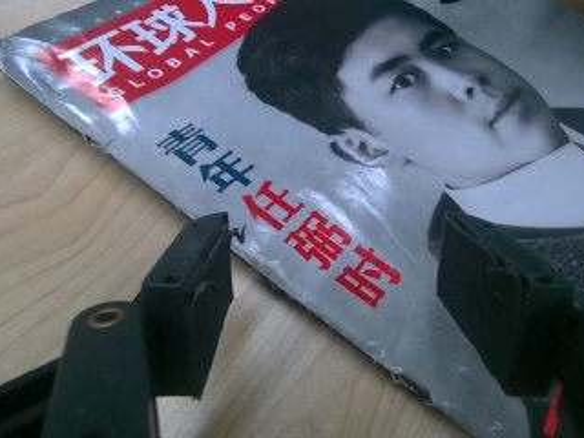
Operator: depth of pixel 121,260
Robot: 5.0 in, roughly.
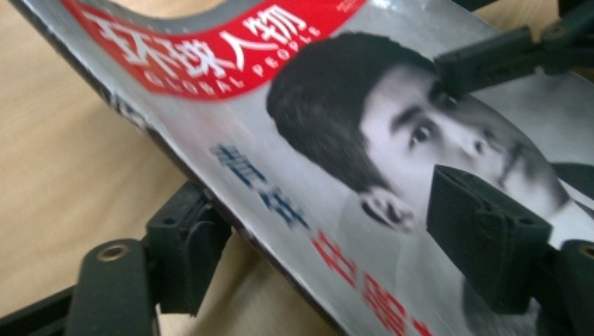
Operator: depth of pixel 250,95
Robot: 5.6 in, roughly.
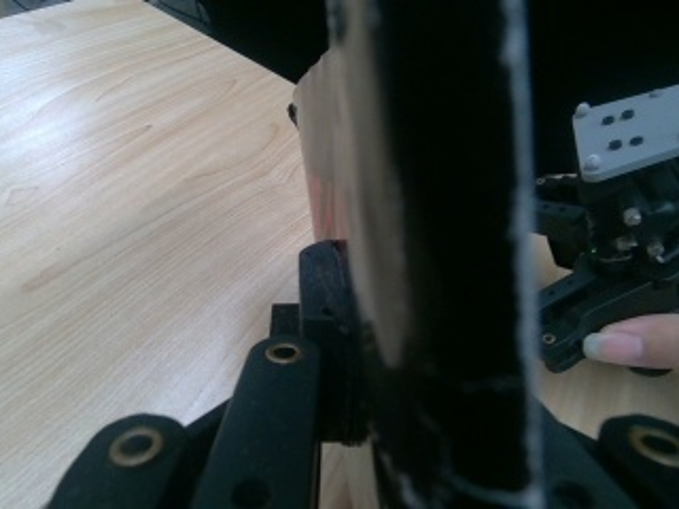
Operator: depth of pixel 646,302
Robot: 8.5 in, roughly.
